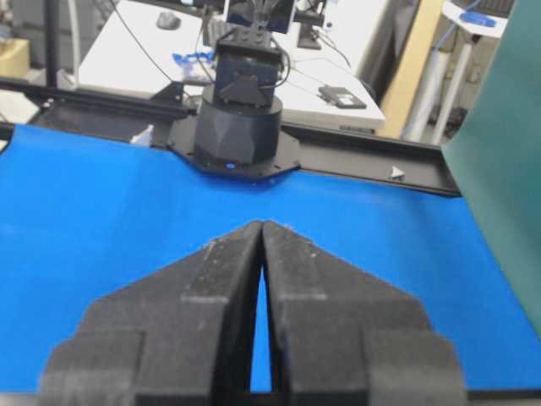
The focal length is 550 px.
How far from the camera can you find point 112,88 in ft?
3.383

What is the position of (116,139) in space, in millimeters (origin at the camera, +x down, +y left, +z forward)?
(-110, 231, 841)

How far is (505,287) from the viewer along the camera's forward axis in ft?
2.139

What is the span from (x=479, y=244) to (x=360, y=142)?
30.2 cm

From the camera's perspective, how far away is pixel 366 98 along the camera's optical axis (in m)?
1.234

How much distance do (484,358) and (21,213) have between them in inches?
20.60

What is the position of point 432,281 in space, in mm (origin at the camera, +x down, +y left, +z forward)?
(82, -193, 641)

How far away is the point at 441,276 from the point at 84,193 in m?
0.449

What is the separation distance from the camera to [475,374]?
0.518 metres

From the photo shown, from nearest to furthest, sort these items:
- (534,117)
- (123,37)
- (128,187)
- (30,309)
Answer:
(30,309) < (534,117) < (128,187) < (123,37)

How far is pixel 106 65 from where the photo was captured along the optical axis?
1.131 meters

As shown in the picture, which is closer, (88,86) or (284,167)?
(284,167)

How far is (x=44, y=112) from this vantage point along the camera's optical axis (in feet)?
2.908

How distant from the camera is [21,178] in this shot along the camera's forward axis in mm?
695

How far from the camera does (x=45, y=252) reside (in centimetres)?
57.6

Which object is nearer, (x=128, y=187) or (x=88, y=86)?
(x=128, y=187)

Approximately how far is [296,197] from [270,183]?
0.047 metres

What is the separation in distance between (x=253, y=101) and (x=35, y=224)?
319 mm

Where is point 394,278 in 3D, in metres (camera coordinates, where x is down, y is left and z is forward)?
(0.078, -0.147, 0.632)

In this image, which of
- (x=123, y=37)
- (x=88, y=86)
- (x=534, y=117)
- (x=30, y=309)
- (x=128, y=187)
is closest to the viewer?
(x=30, y=309)

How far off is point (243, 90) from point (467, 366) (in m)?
0.436

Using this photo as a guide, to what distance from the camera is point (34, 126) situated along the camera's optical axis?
2.709ft

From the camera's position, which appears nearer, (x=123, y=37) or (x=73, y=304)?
(x=73, y=304)
